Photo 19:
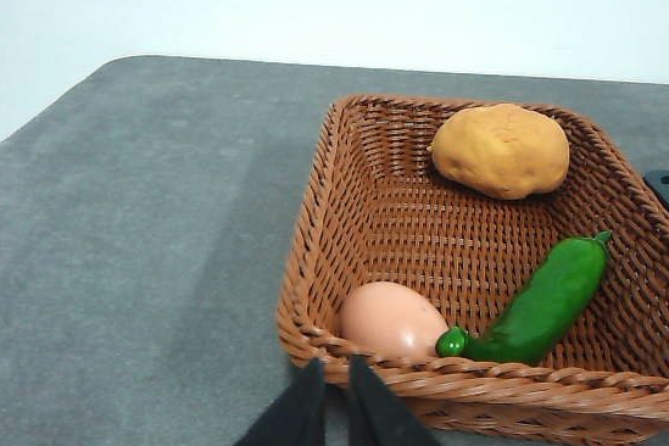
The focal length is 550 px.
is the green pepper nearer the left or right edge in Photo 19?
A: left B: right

B

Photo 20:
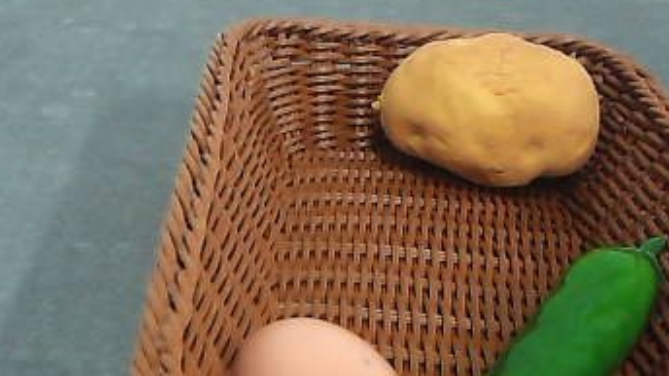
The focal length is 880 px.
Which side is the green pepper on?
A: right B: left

A

